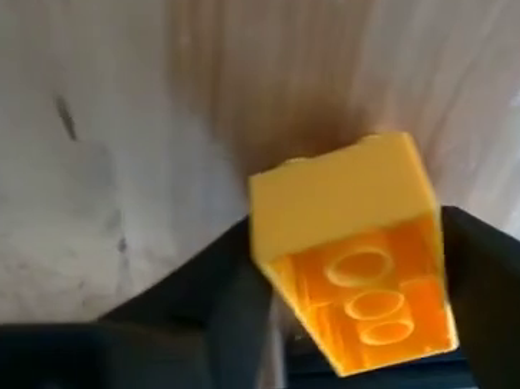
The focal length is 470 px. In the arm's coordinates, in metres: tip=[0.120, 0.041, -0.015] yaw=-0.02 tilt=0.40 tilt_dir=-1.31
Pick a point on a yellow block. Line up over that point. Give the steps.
Yellow block: pixel (348, 263)
Going straight down, the gripper lands at: (359, 225)
Error right in the picture: about -0.007 m
Error up in the picture: about 0.017 m (measured parallel to the ground, though from here the point appears below the landing spot)
Picture right, in the arm's axes = (cos(yaw), sin(yaw)) = (cos(-0.02), sin(-0.02)) = (1.000, -0.020)
Picture up, in the arm's axes = (-sin(yaw), cos(yaw)) = (0.020, 1.000)
Move = error right * picture right + error up * picture up = -0.007 * (1.000, -0.020) + 0.017 * (0.020, 1.000) = (-0.007, 0.017) m
Goal = tip + move = (0.120, 0.041) + (-0.007, 0.017) = (0.113, 0.058) m
Length of the move = sqrt((-0.007)^2 + 0.017^2) = 0.018 m
Lined up already (within 0.02 m)? 0.018 < 0.02, so yes
